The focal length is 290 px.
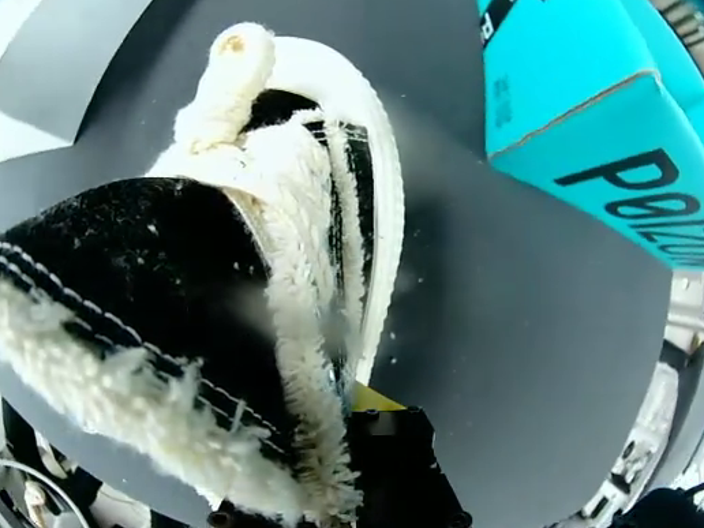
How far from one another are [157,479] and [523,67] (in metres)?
0.461

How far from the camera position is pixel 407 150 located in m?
0.190

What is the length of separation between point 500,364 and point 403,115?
0.204 m

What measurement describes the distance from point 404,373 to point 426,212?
0.370 feet

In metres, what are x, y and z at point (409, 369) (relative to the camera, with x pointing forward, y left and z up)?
(0.191, -0.041, -0.073)

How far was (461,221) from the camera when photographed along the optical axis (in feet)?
0.634

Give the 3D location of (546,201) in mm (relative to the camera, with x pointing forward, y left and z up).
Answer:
(199, -164, 55)

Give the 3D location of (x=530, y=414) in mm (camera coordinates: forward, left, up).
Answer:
(200, -165, -134)

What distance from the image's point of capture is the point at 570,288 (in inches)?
7.96

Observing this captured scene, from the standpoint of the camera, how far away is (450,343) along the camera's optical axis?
193mm

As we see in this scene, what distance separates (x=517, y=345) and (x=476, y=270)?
74 millimetres

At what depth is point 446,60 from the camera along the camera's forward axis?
0.633 feet

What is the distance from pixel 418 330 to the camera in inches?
7.51

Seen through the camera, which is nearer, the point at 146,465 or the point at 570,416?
the point at 146,465

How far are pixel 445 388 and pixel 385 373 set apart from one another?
1.96 inches

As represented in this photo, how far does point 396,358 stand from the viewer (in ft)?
0.622

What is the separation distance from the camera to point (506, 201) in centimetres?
19.6

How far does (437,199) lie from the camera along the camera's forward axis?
19.2cm

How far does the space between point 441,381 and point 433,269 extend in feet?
0.272
